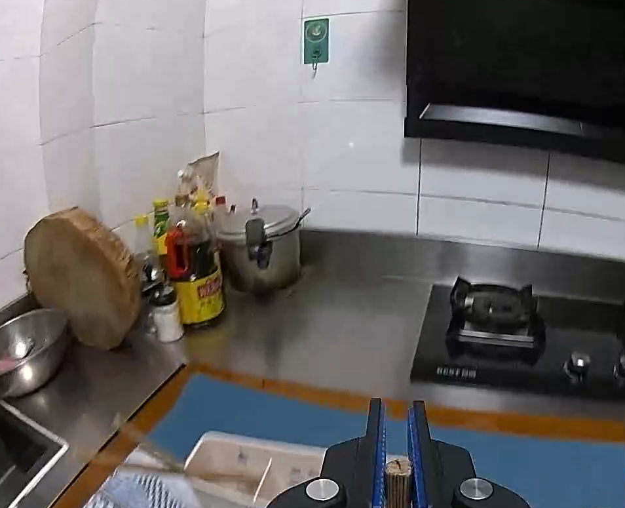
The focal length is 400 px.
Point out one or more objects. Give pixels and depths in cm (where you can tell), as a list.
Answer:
- gas hob (576, 344)
- holder (242, 465): 34.5 cm

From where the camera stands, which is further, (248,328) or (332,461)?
(248,328)

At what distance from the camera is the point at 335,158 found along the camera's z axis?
1078mm

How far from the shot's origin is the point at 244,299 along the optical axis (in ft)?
3.30

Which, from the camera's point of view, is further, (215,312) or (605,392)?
(215,312)

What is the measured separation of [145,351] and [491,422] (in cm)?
69.2

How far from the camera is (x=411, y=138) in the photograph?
98.7 cm

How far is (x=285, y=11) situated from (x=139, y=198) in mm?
633

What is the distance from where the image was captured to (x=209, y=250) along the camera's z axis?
88.2cm

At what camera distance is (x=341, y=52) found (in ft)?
3.21

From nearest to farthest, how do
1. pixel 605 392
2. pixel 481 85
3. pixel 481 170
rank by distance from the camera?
pixel 605 392 → pixel 481 85 → pixel 481 170

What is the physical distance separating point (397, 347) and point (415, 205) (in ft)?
1.42

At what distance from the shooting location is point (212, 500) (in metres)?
0.29

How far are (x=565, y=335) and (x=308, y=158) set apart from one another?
2.626ft

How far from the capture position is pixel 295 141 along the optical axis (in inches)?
43.57

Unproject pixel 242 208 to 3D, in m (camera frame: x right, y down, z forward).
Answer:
(-0.217, -0.143, 1.232)

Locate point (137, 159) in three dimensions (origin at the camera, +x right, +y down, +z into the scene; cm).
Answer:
(-45.6, -25.0, 95.4)

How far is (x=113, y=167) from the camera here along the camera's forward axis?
2.899ft
